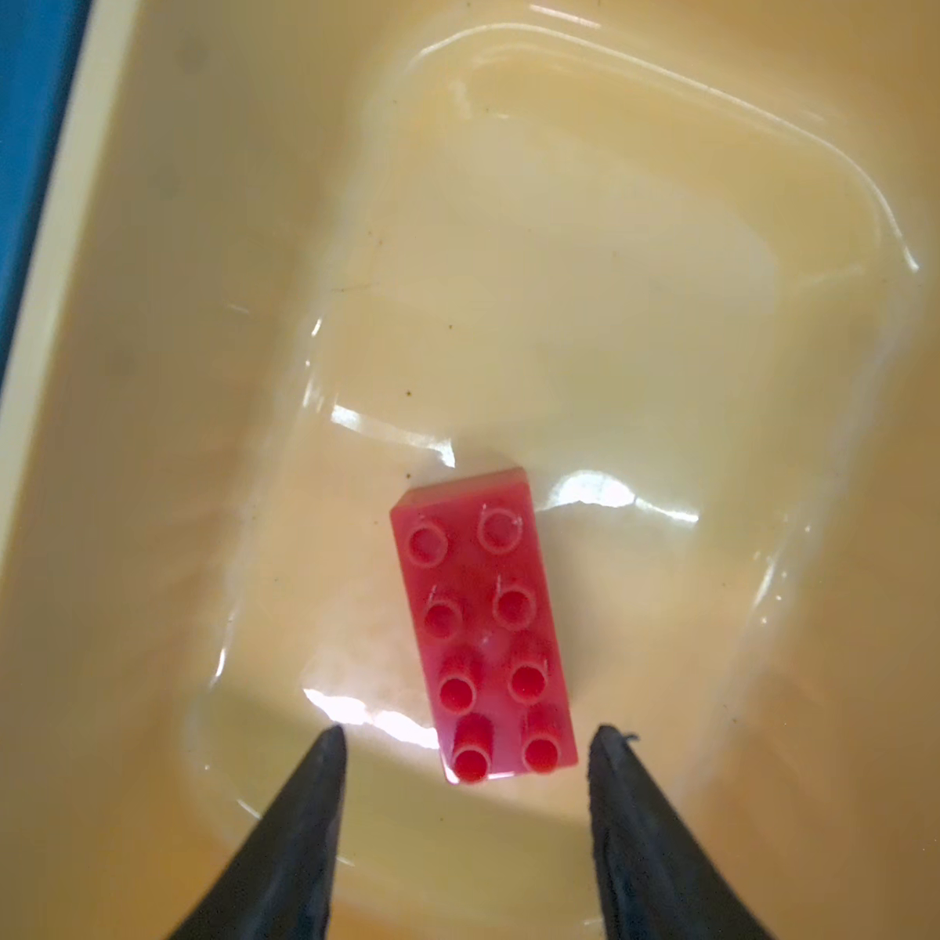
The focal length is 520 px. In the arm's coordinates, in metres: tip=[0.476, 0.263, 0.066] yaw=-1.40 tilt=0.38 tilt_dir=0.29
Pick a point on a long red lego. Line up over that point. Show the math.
Long red lego: pixel (484, 623)
Spot straight below the gripper: (462, 689)
Error right in the image: about 0.005 m
Error up in the image: about 0.013 m
Image right, in the arm's axes = (cos(yaw), sin(yaw)) = (cos(-1.40), sin(-1.40)) = (0.170, -0.985)
Image up, in the arm's axes = (-sin(yaw), cos(yaw)) = (0.985, 0.170)
Move = error right * image right + error up * image up = 0.005 * (0.170, -0.985) + 0.013 * (0.985, 0.170) = (0.014, -0.003) m
Target = tip + move = (0.476, 0.263) + (0.014, -0.003) = (0.490, 0.260) m
Length of the move = sqrt(0.014^2 + (-0.003)^2) = 0.014 m
Already lined up (within 0.02 m)? 0.014 < 0.02, so yes
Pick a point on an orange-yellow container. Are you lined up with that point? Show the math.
Orange-yellow container: pixel (891, 570)
Spot straight below the gripper: (462, 689)
Error right in the image: about 0.090 m
Error up in the image: about 0.026 m
Image right, in the arm's axes = (cos(yaw), sin(yaw)) = (cos(-1.40), sin(-1.40)) = (0.170, -0.985)
Image up, in the arm's axes = (-sin(yaw), cos(yaw)) = (0.985, 0.170)
Move = error right * image right + error up * image up = 0.090 * (0.170, -0.985) + 0.026 * (0.985, 0.170) = (0.041, -0.084) m
Target = tip + move = (0.476, 0.263) + (0.041, -0.084) = (0.517, 0.179) m
Length of the move = sqrt(0.041^2 + (-0.084)^2) = 0.093 m
Lined up (within 0.02 m)? 0.093 >= 0.02, so no
